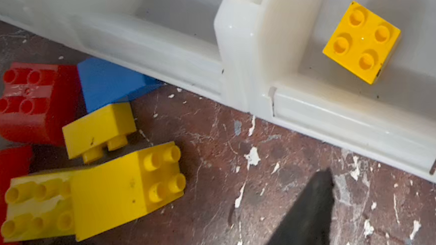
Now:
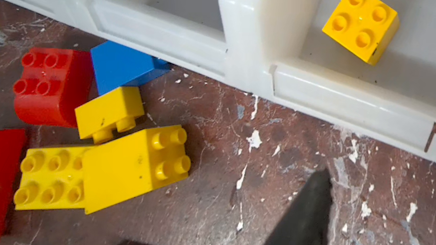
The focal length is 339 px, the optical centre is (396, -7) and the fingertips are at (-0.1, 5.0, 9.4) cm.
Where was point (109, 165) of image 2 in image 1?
[101, 190]
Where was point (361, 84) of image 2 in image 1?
[363, 103]
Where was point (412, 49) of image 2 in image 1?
[415, 63]
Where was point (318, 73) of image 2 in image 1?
[319, 94]
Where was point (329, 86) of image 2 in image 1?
[331, 108]
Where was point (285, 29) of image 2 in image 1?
[284, 47]
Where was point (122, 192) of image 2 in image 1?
[115, 217]
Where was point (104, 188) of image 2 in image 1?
[95, 212]
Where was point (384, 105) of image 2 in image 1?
[389, 128]
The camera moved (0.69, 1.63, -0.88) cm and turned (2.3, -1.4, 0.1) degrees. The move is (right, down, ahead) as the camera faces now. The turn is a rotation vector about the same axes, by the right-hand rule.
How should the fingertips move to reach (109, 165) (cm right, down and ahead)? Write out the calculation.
Same point in image 1: (101, 190)
Lens distortion: small
Corrected for the turn = (101, 190) rotated by (-2.3, 1.4, -0.1) degrees = (109, 205)
Shift in y = 205 - 165 = 40 px
Pixels from centre = 205 - (-7) = 212 px
Depth = (focal length × move down - pixels from centre × move ahead) / shift = (339 × 1.63 - 212 × (-0.88)) / 40 = (552.57 - (-186.56)) / 40 = 739.13 / 40 = 18.5 cm
Right of the camera ≈ -15.7 cm
Down from the camera ≈ 8.8 cm
Offset = (right, down, depth) - fingertips = (-15.7, 8.8, 18.5) - (-0.1, 5.0, 9.4) = (-15.6, 3.8, 9.1) cm
If I closed now, would that point be between the fingertips? no
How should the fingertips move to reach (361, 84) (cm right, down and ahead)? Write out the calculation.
Same point in image 1: (363, 103)
Lens distortion: small
Corrected for the turn = (363, 103) rotated by (-2.3, 1.4, -0.1) degrees = (371, 118)
Shift in y = 118 - 84 = 34 px
Pixels from centre = 118 - (-7) = 125 px
Depth = (focal length × move down - pixels from centre × move ahead) / shift = (339 × 1.63 - 125 × (-0.88)) / 34 = (552.57 - (-110)) / 34 = 662.57 / 34 = 19.5 cm
Right of the camera ≈ -2.0 cm
Down from the camera ≈ 4.9 cm
Offset = (right, down, depth) - fingertips = (-2.0, 4.9, 19.5) - (-0.1, 5.0, 9.4) = (-1.9, -0.1, 10.1) cm
If I closed now, would that point be between the fingertips? no
